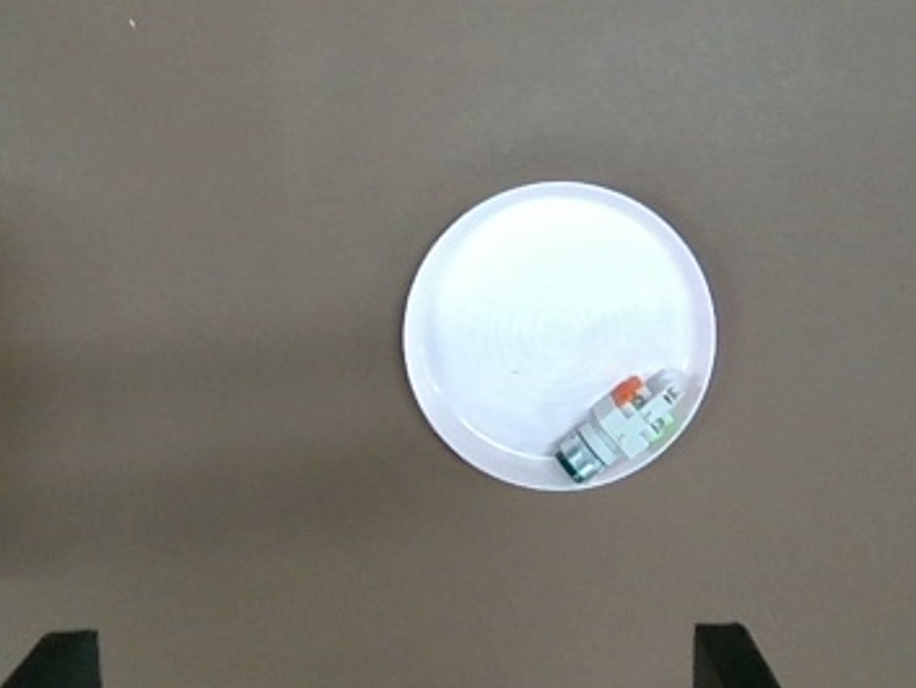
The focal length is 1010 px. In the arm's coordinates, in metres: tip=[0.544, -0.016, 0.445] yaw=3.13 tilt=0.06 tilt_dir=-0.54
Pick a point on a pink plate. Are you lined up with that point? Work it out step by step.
Pink plate: at (525, 305)
Going straight down, the gripper lands at: (481, 316)
Error right in the image: about 0.026 m
Error up in the image: about 0.006 m
Image right, in the arm's axes = (cos(yaw), sin(yaw)) = (cos(3.13), sin(3.13)) = (-1.000, 0.012)
Image up, in the arm's axes = (-sin(yaw), cos(yaw)) = (-0.012, -1.000)
Move = error right * image right + error up * image up = 0.026 * (-1.000, 0.012) + 0.006 * (-0.012, -1.000) = (-0.026, -0.006) m
Target = tip + move = (0.544, -0.016) + (-0.026, -0.006) = (0.518, -0.022) m
Length of the move = sqrt((-0.026)^2 + (-0.006)^2) = 0.027 m
Lined up (within 0.02 m)? 0.027 >= 0.02, so no
